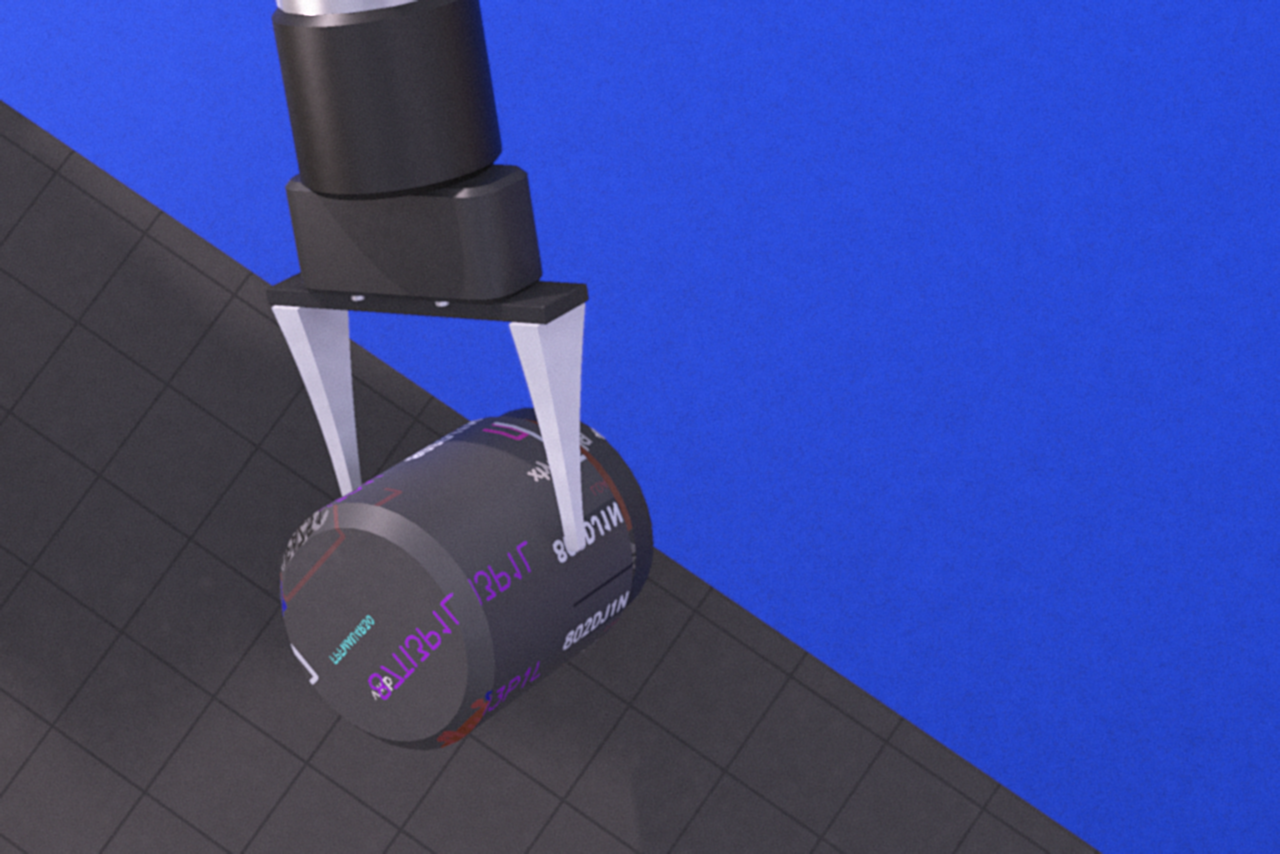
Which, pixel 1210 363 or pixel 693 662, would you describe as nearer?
pixel 693 662

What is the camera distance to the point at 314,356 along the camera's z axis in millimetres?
982

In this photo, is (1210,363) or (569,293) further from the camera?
(1210,363)

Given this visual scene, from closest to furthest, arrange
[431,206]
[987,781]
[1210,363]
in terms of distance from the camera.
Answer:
[431,206], [987,781], [1210,363]

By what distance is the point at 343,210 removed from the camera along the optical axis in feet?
3.096

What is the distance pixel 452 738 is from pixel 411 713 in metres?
0.015

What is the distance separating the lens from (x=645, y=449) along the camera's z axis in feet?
6.175

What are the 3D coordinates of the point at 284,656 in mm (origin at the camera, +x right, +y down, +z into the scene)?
(-130, 84, 1096)

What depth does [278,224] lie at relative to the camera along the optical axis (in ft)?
6.287

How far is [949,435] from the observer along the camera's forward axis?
6.174ft

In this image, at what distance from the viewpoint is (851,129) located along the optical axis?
6.317ft

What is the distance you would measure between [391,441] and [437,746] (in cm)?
18.4

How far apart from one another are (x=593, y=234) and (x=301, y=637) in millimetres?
966

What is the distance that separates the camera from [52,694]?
3.591 ft

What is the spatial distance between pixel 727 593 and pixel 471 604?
0.942 m

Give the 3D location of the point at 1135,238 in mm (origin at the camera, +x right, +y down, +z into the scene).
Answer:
(315, -120, 1908)

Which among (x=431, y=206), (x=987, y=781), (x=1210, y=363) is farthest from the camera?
(x=1210, y=363)

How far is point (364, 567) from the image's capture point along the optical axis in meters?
0.942

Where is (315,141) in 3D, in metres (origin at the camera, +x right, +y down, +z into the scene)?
(-0.099, -0.087, 0.918)

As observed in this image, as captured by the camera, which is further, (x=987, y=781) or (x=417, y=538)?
(x=987, y=781)

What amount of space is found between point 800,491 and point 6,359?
2.716ft

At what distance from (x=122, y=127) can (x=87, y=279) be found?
0.825 meters

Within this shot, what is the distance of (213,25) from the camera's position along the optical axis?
1946 millimetres
